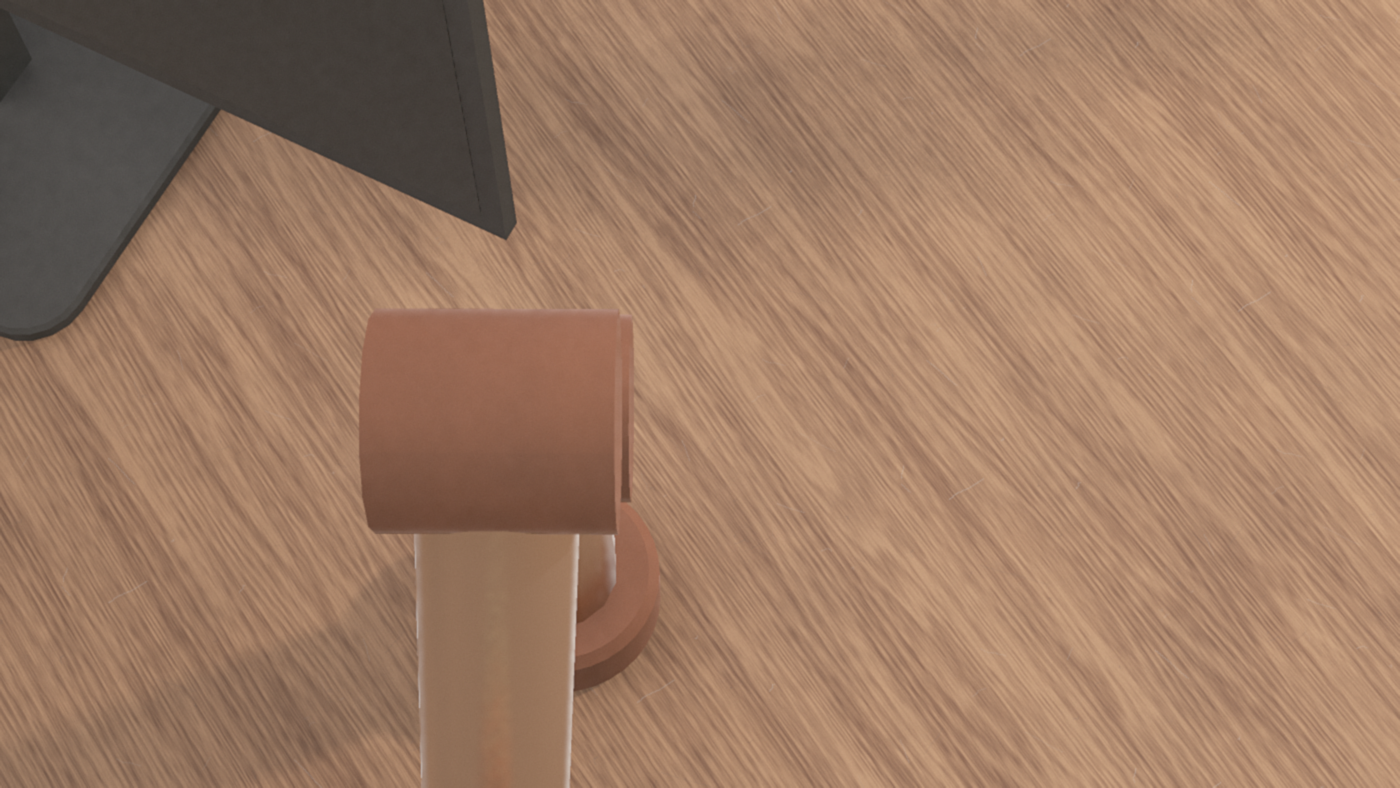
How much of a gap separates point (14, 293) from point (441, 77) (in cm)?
29.8

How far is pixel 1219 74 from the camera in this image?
98.8 centimetres

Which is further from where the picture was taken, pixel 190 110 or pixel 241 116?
pixel 190 110

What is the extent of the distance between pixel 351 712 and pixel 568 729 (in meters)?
0.223

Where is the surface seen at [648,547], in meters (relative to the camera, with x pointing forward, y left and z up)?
(0.862, 0.020, -0.059)

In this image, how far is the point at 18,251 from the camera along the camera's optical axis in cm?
94.0

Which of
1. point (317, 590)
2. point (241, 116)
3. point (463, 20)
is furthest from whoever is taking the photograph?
point (317, 590)

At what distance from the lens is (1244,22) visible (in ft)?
3.276

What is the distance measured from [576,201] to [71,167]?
0.704 feet

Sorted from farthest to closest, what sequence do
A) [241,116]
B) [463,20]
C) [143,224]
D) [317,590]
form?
[143,224]
[317,590]
[241,116]
[463,20]

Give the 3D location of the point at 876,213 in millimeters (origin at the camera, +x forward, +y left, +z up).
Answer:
(959, -75, 77)

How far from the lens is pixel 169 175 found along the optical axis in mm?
958

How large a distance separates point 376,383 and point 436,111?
0.198m

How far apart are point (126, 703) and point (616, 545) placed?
0.657 ft

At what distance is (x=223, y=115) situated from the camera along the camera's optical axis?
97.8cm

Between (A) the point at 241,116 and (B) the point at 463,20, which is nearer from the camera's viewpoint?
(B) the point at 463,20

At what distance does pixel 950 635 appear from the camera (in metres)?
0.884

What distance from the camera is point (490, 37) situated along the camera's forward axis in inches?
39.14

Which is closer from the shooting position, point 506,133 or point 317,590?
point 317,590

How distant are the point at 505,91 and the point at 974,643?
1.038 feet

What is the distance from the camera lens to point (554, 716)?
65.3cm

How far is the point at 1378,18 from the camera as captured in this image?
3.280 ft

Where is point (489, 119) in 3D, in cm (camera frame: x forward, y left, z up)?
(73.5, 6.9, 9.0)
